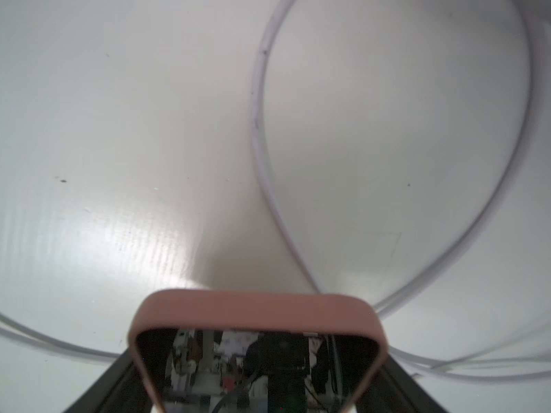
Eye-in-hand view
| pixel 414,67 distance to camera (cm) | 10.3 |
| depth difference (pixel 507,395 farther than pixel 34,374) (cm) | 3.7 |
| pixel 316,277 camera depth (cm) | 12.2 |
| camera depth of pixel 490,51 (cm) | 10.5 |
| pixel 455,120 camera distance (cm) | 11.1 |
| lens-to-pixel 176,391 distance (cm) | 6.4 |
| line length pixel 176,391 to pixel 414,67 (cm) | 14.0 |
